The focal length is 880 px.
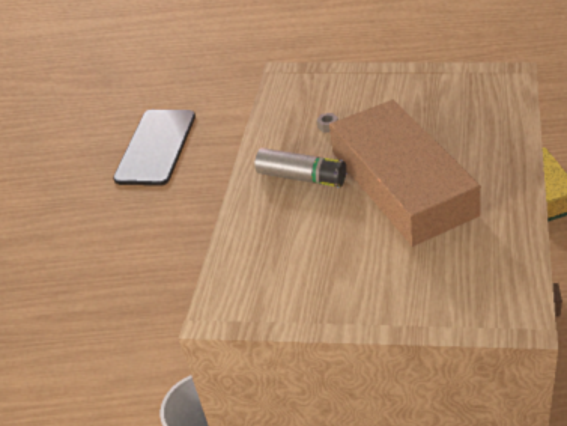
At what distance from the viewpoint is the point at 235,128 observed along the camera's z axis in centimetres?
120.6

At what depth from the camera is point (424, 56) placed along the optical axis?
1276mm

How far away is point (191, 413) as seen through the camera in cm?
83.3

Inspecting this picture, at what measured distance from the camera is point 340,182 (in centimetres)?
68.7

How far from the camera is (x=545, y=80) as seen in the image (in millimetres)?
1198

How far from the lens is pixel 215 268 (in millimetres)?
647

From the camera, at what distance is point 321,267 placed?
0.633 metres
